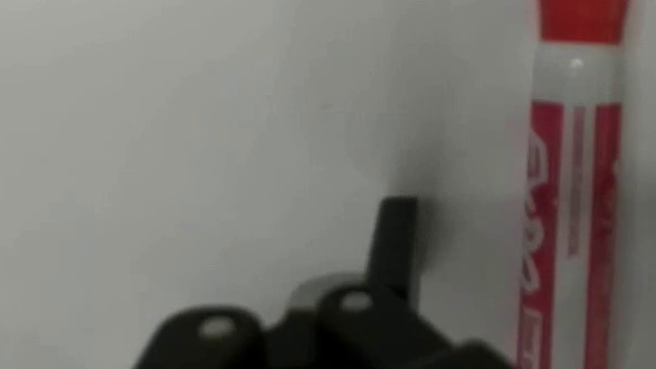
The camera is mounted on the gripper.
How far does the spot at (51, 113) lie from the point of view of this shot? 167 mm.
Range to the marker near (576, 150)? 146 mm.
In this image, is the spot at (519, 63) over 320 mm away from the camera? True or false? False.
How far is the spot at (278, 221) from where the picture was taken? 168 mm.
Give me the depth of the spot at (583, 216). 148 mm.
Work out how far the spot at (315, 163) is from the camera's viewpoint. 165 mm.
depth from camera for the spot at (292, 173) 166 mm.
